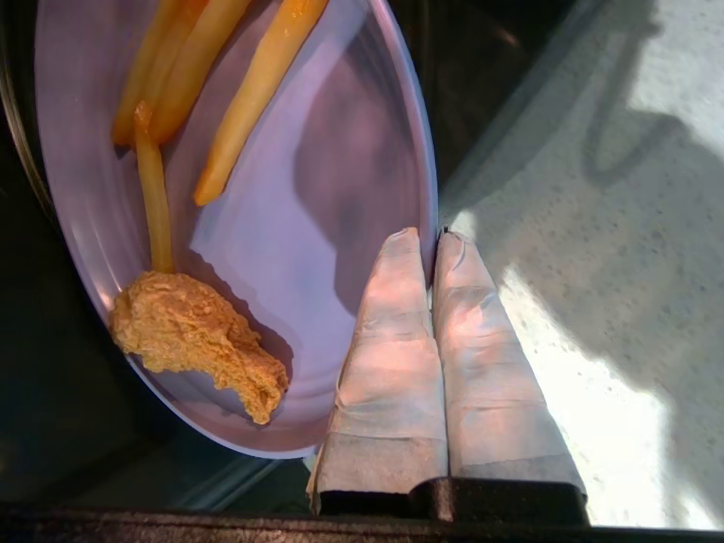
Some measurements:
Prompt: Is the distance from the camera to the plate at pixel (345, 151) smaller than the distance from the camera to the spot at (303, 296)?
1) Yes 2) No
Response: 1)

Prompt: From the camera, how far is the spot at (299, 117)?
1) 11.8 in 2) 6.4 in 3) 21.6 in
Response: 2)

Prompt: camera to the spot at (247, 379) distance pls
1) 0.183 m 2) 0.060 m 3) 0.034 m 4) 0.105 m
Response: 1)

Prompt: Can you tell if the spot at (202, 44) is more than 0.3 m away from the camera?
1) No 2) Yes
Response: 1)

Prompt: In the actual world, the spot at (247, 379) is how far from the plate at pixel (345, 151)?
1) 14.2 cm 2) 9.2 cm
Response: 2)

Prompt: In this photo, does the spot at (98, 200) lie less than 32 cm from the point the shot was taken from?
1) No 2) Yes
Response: 2)

